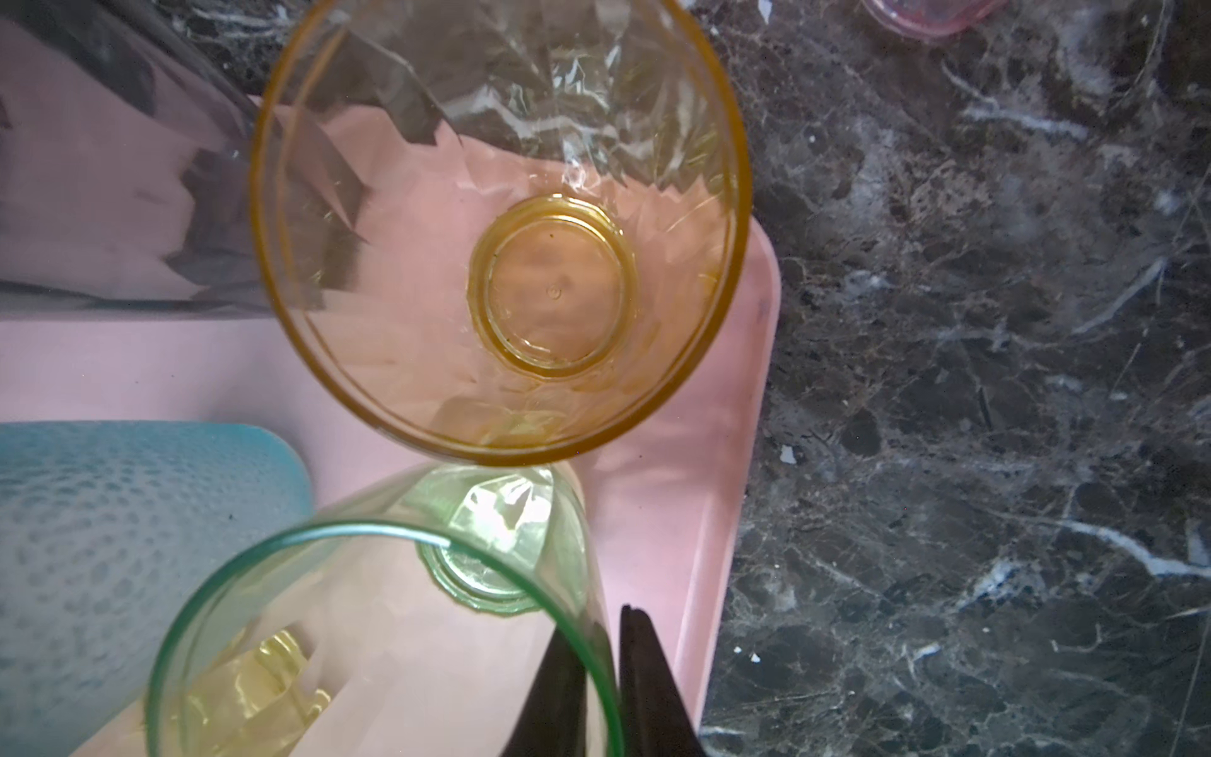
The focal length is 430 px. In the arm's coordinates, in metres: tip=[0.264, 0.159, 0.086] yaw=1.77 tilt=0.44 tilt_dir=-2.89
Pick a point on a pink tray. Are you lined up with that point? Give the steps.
Pink tray: at (662, 482)
Spot straight below the gripper: (600, 524)
Error right in the image: about 0.025 m
Error up in the image: about 0.015 m
Image right, in the arm's axes = (cos(yaw), sin(yaw)) = (cos(1.77), sin(1.77)) = (-0.198, 0.980)
Image up, in the arm's axes = (-sin(yaw), cos(yaw)) = (-0.980, -0.198)
Move = error right * image right + error up * image up = 0.025 * (-0.198, 0.980) + 0.015 * (-0.980, -0.198) = (-0.020, 0.022) m
Target = tip + move = (0.264, 0.159) + (-0.020, 0.022) = (0.244, 0.181) m
Length of the move = sqrt((-0.020)^2 + 0.022^2) = 0.030 m
Lined up (within 0.02 m)? 0.030 >= 0.02, so no
